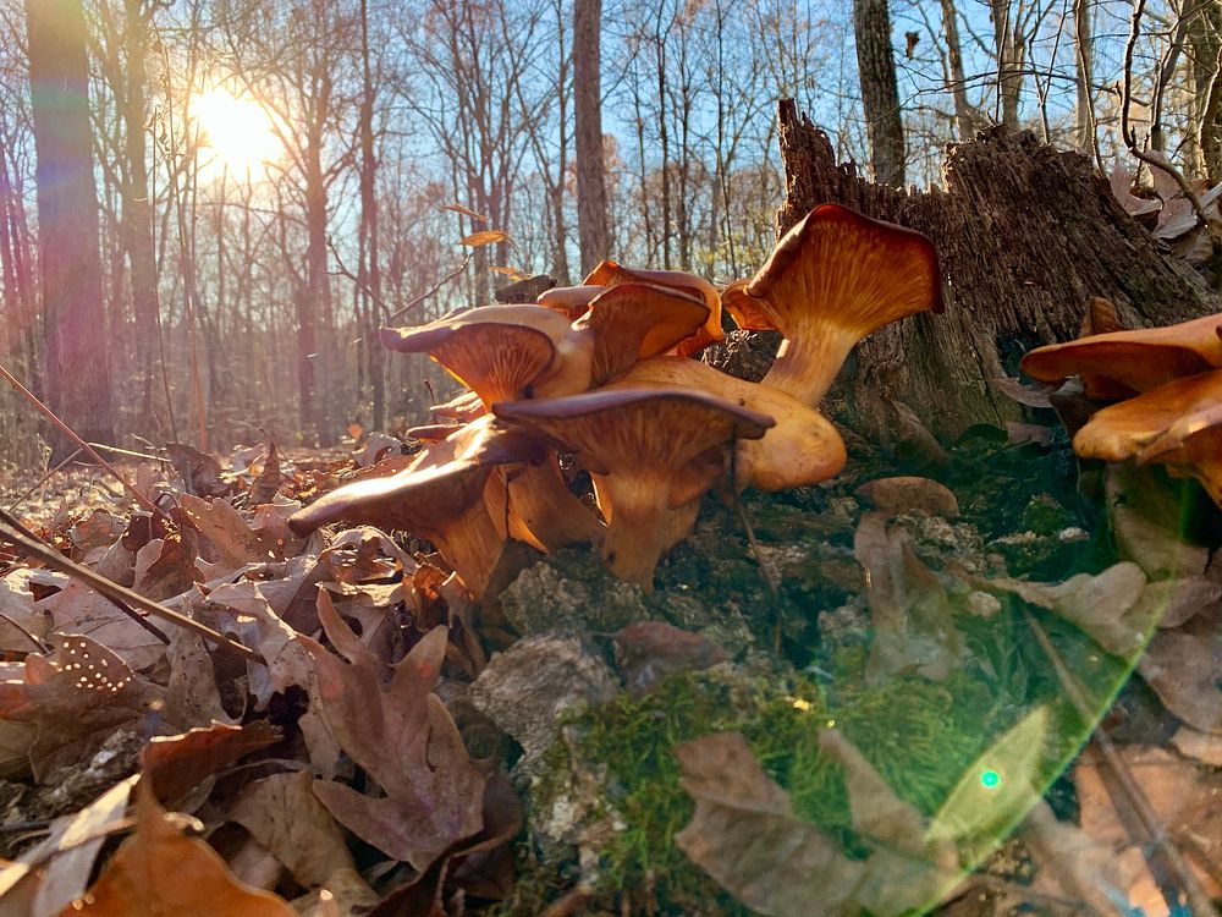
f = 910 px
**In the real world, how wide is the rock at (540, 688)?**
43 millimeters.

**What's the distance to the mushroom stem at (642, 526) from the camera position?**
347 millimeters.

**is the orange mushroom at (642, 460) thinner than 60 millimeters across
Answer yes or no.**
No.

